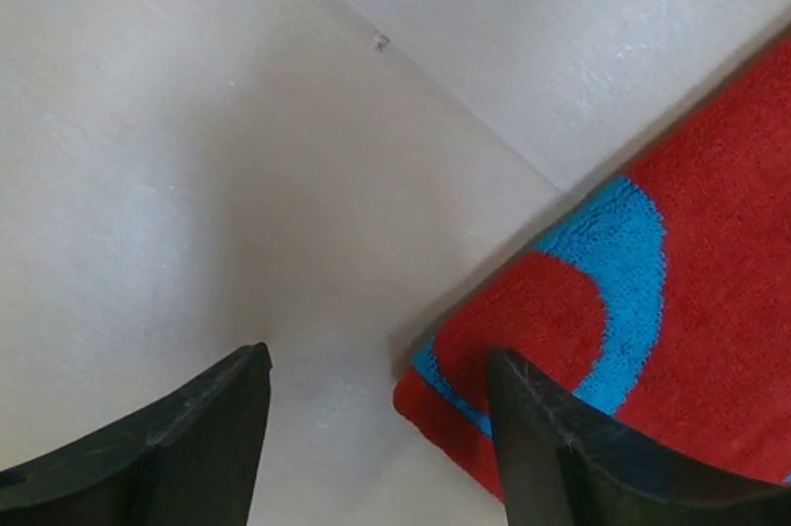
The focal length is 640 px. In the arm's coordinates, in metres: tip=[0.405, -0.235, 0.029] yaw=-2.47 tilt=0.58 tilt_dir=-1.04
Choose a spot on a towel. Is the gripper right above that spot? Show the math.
Towel: at (726, 298)
Where the gripper would land: (373, 337)
Offset right in the picture ≈ 0.091 m
Offset up in the picture ≈ 0.008 m
Picture right, in the arm's axes = (cos(yaw), sin(yaw)) = (cos(-2.47), sin(-2.47)) = (-0.783, -0.622)
Picture up, in the arm's axes = (-sin(yaw), cos(yaw)) = (0.622, -0.783)
Move = offset right × picture right + offset up × picture up = 0.091 × (-0.783, -0.622) + 0.008 × (0.622, -0.783) = (-0.066, -0.063) m
Goal = tip + move = (0.405, -0.235) + (-0.066, -0.063) = (0.339, -0.298) m
Length of the move = √((-0.066)² + (-0.063)²) = 0.091 m
Lined up (within 0.02 m)? 0.091 ≥ 0.02, so no
